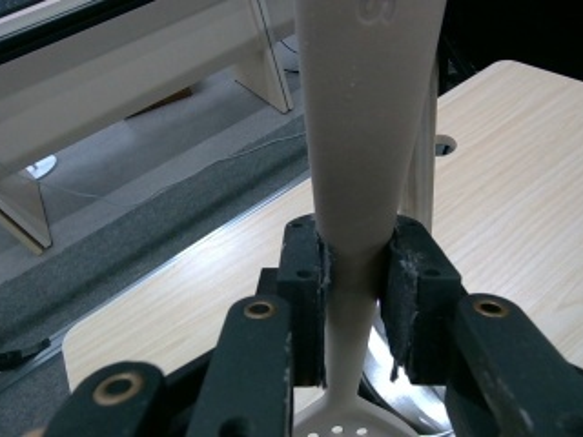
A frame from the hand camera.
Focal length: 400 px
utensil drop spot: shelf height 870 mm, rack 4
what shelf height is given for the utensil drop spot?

the shelf height is 870 mm.

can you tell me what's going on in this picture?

a dark gripper is holding a pale utensil with holes in its end above a light wood-look table, with grey carpet off to the side.

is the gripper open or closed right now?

it's closed around the handle of a pale utensil.

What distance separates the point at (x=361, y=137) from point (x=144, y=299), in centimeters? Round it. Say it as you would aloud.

Forty-seven centimetres.

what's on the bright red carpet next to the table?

the carpet is grey, not red.

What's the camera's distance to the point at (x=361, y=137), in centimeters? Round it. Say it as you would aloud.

Seven centimetres.

